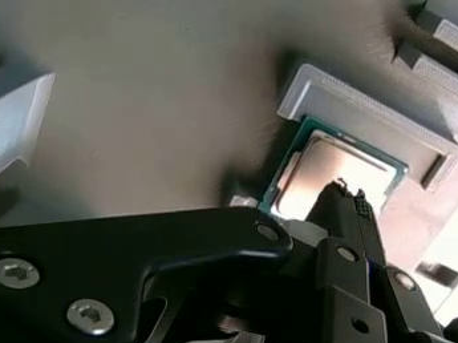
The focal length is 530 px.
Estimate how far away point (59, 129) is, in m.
0.174
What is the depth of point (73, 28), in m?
0.158
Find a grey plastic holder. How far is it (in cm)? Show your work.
Position in the image: (316, 95)
Opposite edges: (288, 86), (450, 168)
Span in pixels = sqrt((450 - 288)**2 + (168 - 86)**2) = 182 px
Physical span ~ 5.7 cm
Distance from the camera = focal length * physical span / span in pixels = 530 * 5.7 / 182 = 16.6 cm
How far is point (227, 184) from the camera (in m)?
0.184
